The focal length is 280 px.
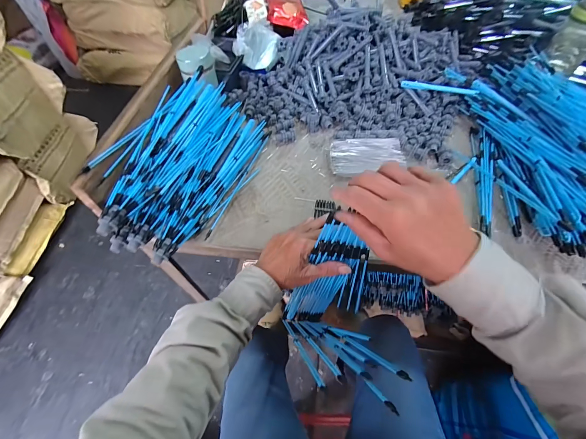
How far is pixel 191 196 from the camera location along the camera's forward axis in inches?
16.70

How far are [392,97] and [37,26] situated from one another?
2.27m

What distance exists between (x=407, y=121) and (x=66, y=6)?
2.04 meters

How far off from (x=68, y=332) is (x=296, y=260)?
1.17m

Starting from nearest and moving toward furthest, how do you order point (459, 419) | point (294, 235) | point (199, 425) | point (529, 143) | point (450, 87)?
point (199, 425)
point (294, 235)
point (529, 143)
point (450, 87)
point (459, 419)

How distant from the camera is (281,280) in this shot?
13.99 inches

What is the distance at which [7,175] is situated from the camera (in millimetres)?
1071

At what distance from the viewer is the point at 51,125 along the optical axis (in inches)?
48.28

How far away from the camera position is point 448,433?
822 millimetres

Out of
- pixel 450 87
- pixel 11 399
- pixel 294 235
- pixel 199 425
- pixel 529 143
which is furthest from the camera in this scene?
pixel 11 399

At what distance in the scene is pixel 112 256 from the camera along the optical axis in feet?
4.07

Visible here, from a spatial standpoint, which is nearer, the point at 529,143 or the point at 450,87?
the point at 529,143

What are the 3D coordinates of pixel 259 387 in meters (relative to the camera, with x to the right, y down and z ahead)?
(-0.059, 0.291, 0.479)

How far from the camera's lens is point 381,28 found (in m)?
0.56

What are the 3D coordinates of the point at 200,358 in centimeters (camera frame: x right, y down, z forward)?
(-9.3, 13.9, 27.8)

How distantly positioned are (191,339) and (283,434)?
0.29m

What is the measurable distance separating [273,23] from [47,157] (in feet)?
3.90

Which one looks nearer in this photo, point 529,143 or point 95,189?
point 95,189

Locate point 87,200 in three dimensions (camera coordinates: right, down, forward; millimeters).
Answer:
(-286, -27, 386)

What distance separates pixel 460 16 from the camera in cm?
63.4

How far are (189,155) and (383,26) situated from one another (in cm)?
46.9

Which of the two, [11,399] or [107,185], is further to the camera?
[11,399]

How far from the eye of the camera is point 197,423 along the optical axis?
0.874 feet
